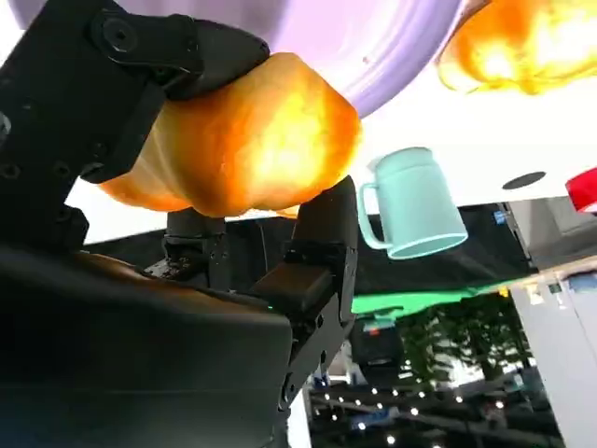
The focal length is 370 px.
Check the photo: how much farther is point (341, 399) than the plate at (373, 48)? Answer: 373.6 cm
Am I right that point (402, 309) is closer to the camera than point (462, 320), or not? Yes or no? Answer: Yes
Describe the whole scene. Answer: A black robotic gripper is at a bright white table, with a shiny golden-brown item that looks like bread at its fingers. A pale purple dish, another bread-like item, a mug and part of something red are also on the table. Past the table's edge is a cluttered room with a strip of green, dark foliage and small lights.
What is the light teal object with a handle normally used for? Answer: It is normally used for holding drinks.
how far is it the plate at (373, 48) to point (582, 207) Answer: 49.5 cm
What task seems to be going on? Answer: Picking up or placing a bread-like item
